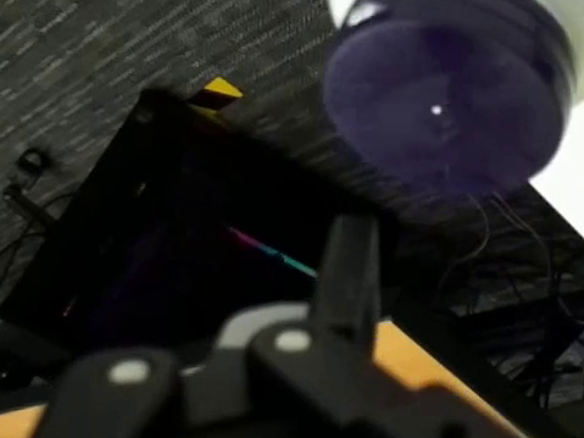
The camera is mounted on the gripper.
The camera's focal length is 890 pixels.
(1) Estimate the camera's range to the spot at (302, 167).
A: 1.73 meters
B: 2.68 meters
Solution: A
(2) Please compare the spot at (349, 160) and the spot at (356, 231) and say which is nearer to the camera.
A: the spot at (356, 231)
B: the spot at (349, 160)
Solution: A
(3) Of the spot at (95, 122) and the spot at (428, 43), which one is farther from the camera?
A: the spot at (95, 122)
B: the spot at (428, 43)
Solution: A
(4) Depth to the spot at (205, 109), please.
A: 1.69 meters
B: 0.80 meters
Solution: A
